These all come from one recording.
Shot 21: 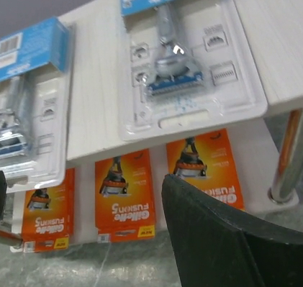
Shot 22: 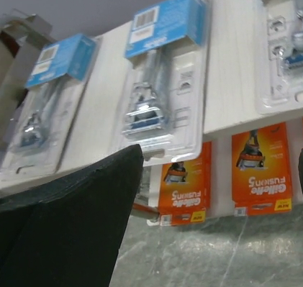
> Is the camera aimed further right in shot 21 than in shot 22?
yes
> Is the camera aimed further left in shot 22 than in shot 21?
yes
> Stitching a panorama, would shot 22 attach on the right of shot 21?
no
